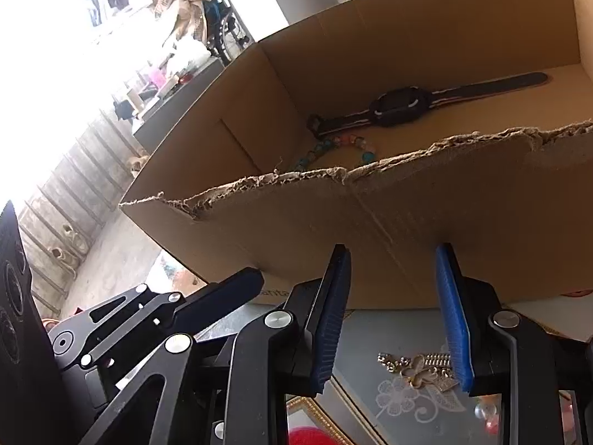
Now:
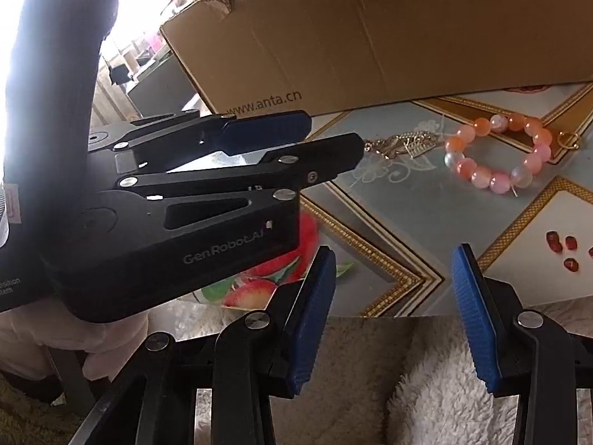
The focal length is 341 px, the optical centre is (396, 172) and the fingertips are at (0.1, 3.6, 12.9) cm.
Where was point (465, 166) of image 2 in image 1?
[495, 425]
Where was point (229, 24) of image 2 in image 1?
[201, 229]
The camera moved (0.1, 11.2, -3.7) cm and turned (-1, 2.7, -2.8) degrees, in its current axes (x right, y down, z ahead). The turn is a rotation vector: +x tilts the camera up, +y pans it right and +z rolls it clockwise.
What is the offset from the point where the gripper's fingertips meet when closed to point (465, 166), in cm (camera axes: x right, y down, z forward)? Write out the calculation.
Match in image 1: (495, 425)
Lens distortion: too large to triangulate
Estimated depth ≈ 15.3 cm
Right of the camera = (x - centre x) * depth / focal length = (465 - 396) * 15.3 / 341 = 3.1 cm
Down from the camera = (y - centre y) * depth / focal length = (166 - 172) * 15.3 / 341 = -0.3 cm
From the fingertips = (right, down, depth) - fingertips = (3.1, -0.3, 15.3) - (0.1, 3.6, 12.9) = (3.0, -3.9, 2.4) cm
Between the fingers? no
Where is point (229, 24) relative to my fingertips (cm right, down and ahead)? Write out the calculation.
Match in image 1: (201, 229)
Lens distortion: too large to triangulate
Estimated depth ≈ 18.6 cm
Right of the camera ≈ -10.8 cm
Down from the camera ≈ -9.6 cm
From the fingertips = (right, down, depth) - fingertips = (-10.8, -9.6, 18.6) - (0.1, 3.6, 12.9) = (-10.9, -13.2, 5.7) cm
Between the fingers? no
